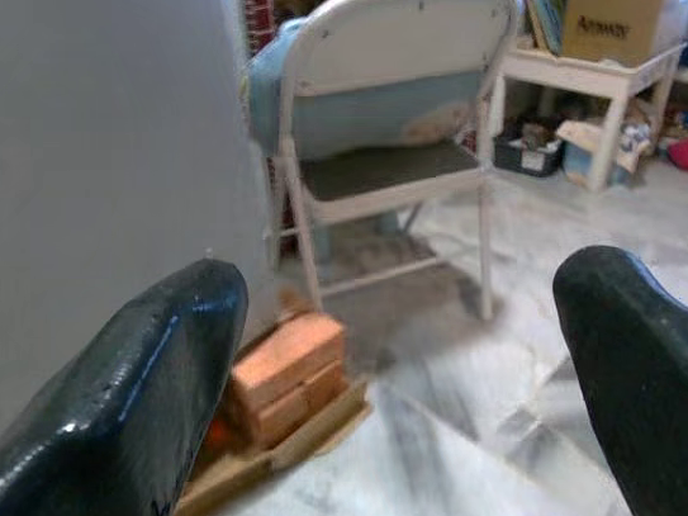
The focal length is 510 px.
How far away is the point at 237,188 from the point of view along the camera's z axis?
2.502 ft

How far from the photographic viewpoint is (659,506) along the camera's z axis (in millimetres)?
72

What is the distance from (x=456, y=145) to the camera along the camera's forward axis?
41.85 inches

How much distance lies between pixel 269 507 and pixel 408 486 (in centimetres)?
23.8

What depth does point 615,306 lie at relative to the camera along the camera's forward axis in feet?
0.260

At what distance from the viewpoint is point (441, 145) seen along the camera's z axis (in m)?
1.064

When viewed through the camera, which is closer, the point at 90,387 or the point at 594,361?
the point at 90,387

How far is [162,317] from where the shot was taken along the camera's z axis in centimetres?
7.2

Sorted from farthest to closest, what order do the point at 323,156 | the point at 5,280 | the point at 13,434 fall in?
the point at 323,156
the point at 5,280
the point at 13,434

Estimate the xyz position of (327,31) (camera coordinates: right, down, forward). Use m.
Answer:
(-0.024, -0.330, 0.743)

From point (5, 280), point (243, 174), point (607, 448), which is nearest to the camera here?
point (607, 448)

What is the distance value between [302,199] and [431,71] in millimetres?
318

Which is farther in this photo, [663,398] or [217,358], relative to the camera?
[217,358]

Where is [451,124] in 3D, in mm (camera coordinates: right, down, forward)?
(220, -272, 1042)

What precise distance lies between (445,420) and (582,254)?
3.130 ft

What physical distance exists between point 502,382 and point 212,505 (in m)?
0.596

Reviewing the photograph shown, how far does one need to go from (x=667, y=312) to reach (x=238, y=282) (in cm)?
7.1

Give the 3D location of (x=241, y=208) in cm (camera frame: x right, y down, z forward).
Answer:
(-15.5, -7.5, 78.2)

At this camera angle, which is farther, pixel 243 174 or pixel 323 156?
pixel 323 156

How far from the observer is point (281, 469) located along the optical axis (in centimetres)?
91.7

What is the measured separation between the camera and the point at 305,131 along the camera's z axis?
0.923 metres

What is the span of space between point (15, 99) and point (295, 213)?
49.4 cm

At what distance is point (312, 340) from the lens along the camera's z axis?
907 millimetres
